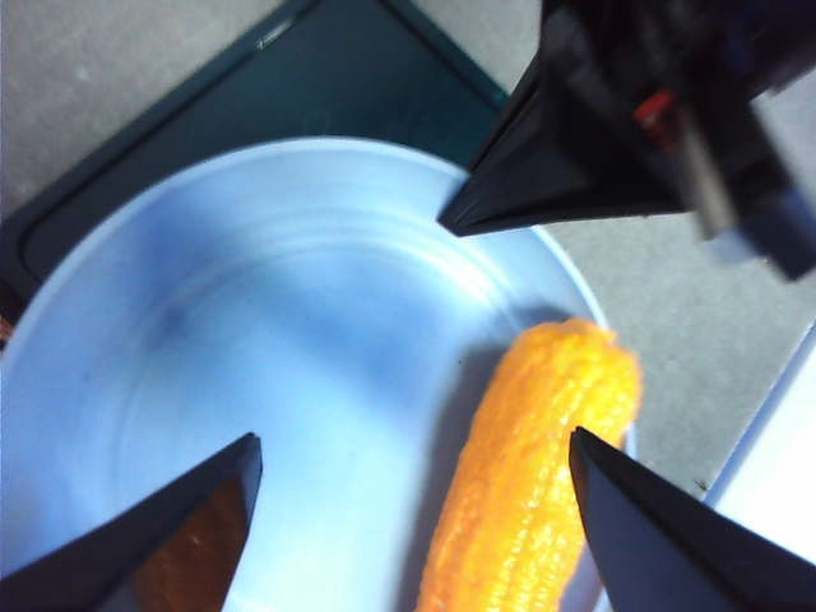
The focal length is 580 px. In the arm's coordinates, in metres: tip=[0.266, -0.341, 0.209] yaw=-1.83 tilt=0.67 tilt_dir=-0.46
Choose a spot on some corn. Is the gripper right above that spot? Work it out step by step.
Corn: at (523, 485)
Spot straight below the gripper: (378, 463)
Offset right in the picture ≈ 0.049 m
Offset up in the picture ≈ -0.008 m
Picture right, in the arm's axes = (cos(yaw), sin(yaw)) = (cos(-1.83), sin(-1.83)) = (-0.256, -0.967)
Picture up, in the arm's axes = (-sin(yaw), cos(yaw)) = (0.967, -0.256)
Move = offset right · picture right + offset up · picture up = 0.049 · (-0.256, -0.967) + (-0.008) · (0.967, -0.256) = (-0.020, -0.045) m
New position = tip + move = (0.266, -0.341) + (-0.020, -0.045) = (0.246, -0.386) m
Distance to move = √((-0.020)² + (-0.045)²) = 0.049 m
Lined up (within 0.02 m)? 0.049 ≥ 0.02, so no
